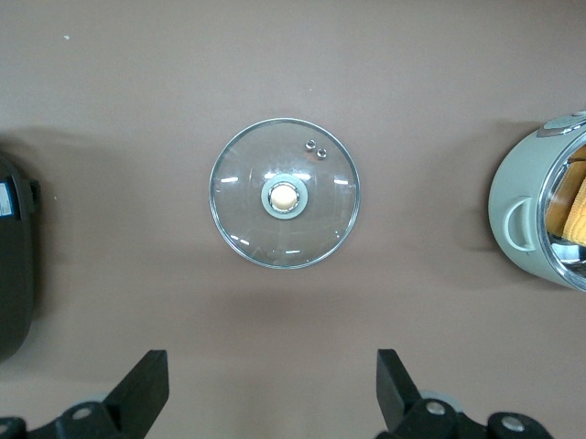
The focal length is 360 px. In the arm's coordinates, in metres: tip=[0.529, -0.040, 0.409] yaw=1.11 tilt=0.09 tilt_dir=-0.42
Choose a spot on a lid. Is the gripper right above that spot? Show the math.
Lid: pixel (286, 187)
Going straight down, the gripper lands at: (288, 217)
Error right in the image: about -0.002 m
Error up in the image: about 0.053 m
Image right, in the arm's axes = (cos(yaw), sin(yaw)) = (cos(1.11), sin(1.11)) = (0.445, 0.896)
Image up, in the arm's axes = (-sin(yaw), cos(yaw)) = (-0.896, 0.445)
Move = error right * image right + error up * image up = -0.002 * (0.445, 0.896) + 0.053 * (-0.896, 0.445) = (-0.048, 0.022) m
New position = tip + move = (0.529, -0.040) + (-0.048, 0.022) = (0.481, -0.018) m
Distance to move = sqrt((-0.048)^2 + 0.022^2) = 0.053 m
Lined up (within 0.02 m)? 0.053 >= 0.02, so no
